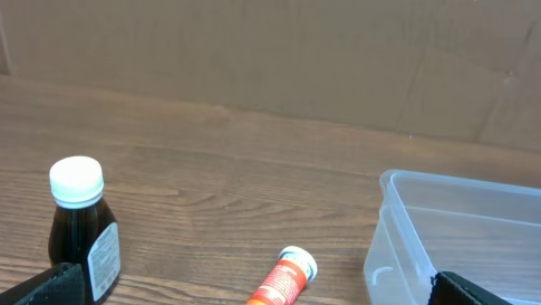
Input: what's the side-to-side gap from the fingers to the white cap seen at (77, 175)
Output: 11 cm left
Input: Tell me whether the jaws would still fall short of the white cap seen at (77, 175) once pushed 5.6 cm along their axis.
Output: yes
